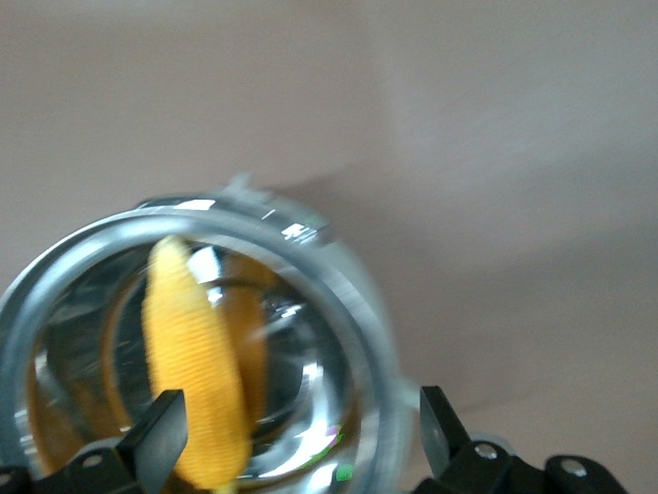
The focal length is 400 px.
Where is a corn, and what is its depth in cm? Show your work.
Location: (190, 357)
Edge pixels: (149, 374), (235, 357)
Apparent size = sqrt((235 - 149)**2 + (374 - 357)**2) = 88 px
Real size ~ 4.5 cm
Depth = focal length * real size / apparent size = 400 * 4.5 / 88 = 20.5 cm
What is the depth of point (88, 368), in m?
0.254
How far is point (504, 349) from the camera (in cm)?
33.4
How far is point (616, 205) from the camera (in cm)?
31.8
